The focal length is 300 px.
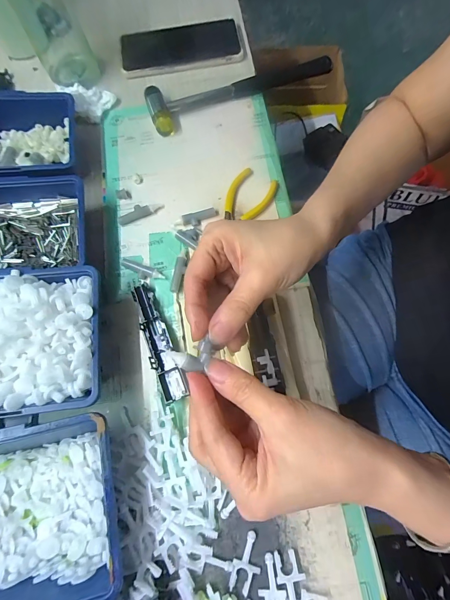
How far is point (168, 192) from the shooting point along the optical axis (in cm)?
35.1

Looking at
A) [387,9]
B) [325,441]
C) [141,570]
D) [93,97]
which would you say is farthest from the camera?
[387,9]

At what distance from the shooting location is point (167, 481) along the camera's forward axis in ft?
0.818

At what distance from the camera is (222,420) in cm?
16.9

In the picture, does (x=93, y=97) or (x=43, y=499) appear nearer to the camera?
(x=43, y=499)

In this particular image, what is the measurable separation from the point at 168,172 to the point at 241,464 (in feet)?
1.056

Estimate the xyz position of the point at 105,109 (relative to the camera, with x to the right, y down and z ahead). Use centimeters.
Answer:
(-15.2, -24.2, 38.4)

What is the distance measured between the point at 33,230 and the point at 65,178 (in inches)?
2.55

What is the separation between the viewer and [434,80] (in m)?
0.245

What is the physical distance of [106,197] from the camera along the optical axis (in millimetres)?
350

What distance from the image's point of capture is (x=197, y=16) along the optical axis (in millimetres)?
524

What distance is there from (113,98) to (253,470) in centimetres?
44.3

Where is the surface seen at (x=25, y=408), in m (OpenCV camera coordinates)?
(-0.152, 0.083, 0.231)

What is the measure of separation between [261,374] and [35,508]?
0.694ft

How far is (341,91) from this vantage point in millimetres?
745

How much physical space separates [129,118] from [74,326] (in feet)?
0.940

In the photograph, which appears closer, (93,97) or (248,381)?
(248,381)

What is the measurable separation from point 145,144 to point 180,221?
0.125 metres

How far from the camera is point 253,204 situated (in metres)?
0.342

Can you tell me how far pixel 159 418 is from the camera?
27.0 centimetres

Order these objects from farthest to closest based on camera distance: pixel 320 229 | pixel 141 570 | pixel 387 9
1. pixel 387 9
2. pixel 141 570
3. pixel 320 229

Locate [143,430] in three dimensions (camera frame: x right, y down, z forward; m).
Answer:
(-0.072, 0.115, 0.266)

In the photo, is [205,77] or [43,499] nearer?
[43,499]
